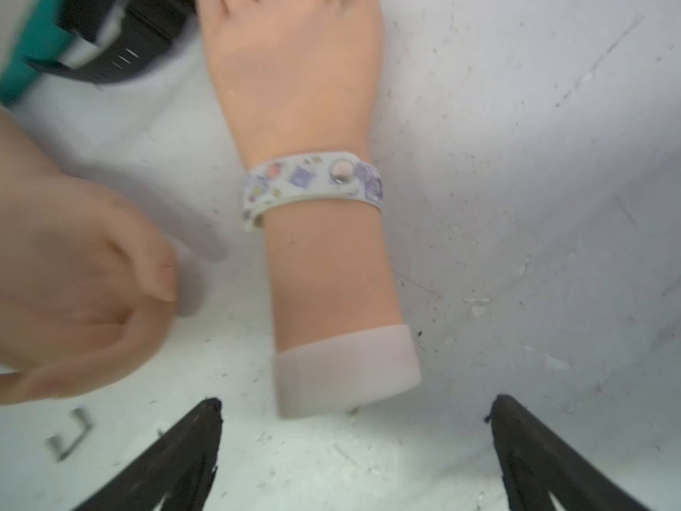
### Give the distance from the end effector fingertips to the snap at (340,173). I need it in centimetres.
about 7.6cm

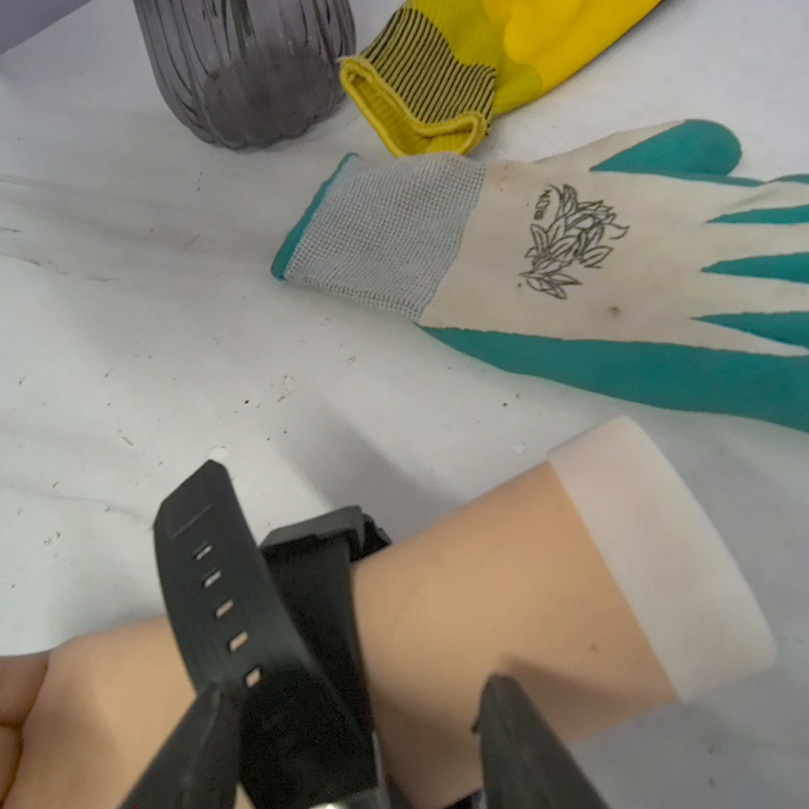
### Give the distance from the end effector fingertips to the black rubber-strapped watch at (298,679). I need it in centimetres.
about 1.1cm

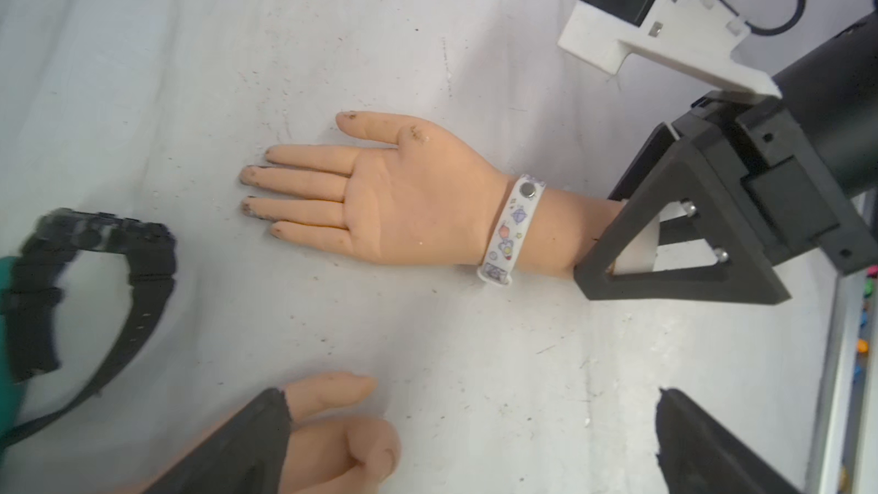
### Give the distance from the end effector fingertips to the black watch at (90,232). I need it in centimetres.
about 22.7cm

